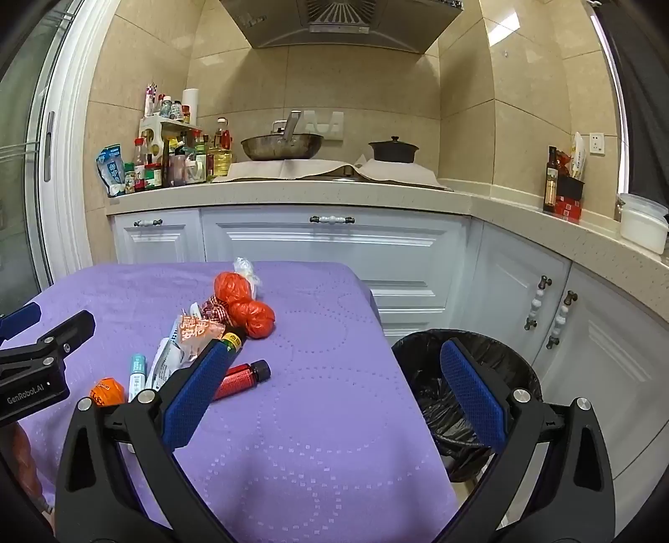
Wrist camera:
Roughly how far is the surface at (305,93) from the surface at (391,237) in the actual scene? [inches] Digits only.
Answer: 34.7
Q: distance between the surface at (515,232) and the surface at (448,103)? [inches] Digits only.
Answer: 34.6
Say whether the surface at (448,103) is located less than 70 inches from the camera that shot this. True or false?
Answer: true
